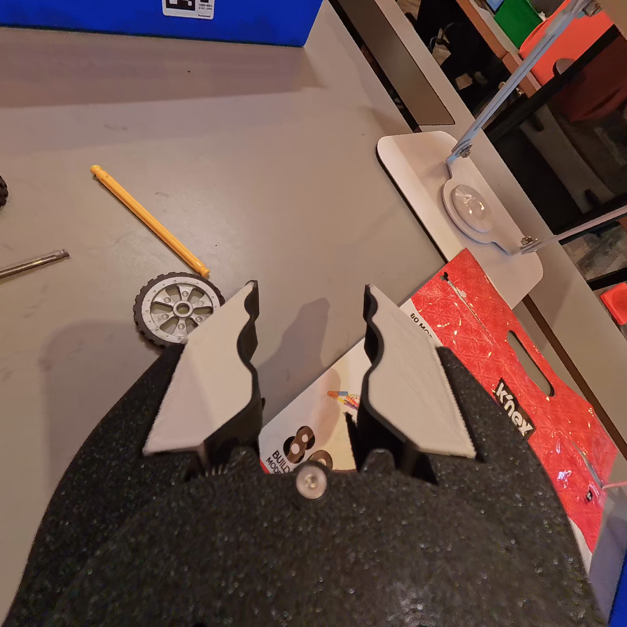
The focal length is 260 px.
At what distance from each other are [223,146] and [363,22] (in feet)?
1.16

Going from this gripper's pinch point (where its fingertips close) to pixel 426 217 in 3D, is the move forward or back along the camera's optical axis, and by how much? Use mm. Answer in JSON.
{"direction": "forward", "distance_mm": 114}

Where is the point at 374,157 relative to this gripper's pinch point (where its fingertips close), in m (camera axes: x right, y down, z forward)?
(0.062, -0.147, 0.120)

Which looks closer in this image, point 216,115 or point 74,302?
point 74,302

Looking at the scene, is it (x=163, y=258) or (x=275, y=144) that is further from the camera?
(x=275, y=144)

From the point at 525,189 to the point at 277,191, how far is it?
4.134ft

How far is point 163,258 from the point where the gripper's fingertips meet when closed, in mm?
91

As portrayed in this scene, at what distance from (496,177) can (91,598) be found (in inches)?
19.67

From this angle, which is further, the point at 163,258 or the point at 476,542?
the point at 163,258

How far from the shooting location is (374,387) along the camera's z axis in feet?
0.25

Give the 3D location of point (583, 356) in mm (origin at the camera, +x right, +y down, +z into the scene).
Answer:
(316, 51, 308)

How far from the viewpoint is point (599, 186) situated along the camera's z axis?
893 millimetres

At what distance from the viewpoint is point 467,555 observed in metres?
0.04

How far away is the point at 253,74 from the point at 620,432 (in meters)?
0.52

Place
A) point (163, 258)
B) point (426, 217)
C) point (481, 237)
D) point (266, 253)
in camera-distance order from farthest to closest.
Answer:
1. point (481, 237)
2. point (426, 217)
3. point (266, 253)
4. point (163, 258)

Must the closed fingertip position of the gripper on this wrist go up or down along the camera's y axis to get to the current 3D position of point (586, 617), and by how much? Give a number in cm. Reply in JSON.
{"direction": "down", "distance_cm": 6.1}

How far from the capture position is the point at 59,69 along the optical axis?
16.6cm

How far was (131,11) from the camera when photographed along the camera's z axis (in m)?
0.18

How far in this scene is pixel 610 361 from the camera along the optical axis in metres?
0.33

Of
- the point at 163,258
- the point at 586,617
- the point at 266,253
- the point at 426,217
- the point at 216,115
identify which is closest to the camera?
the point at 586,617

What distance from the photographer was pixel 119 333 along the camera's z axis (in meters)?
0.13

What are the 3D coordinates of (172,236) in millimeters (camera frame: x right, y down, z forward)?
(-83, -46, 156)

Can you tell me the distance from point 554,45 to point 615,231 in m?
3.42

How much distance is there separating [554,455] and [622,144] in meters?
1.16

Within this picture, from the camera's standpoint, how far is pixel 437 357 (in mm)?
87

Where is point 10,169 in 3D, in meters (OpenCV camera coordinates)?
(-0.159, -0.075, 0.138)

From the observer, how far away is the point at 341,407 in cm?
16.3
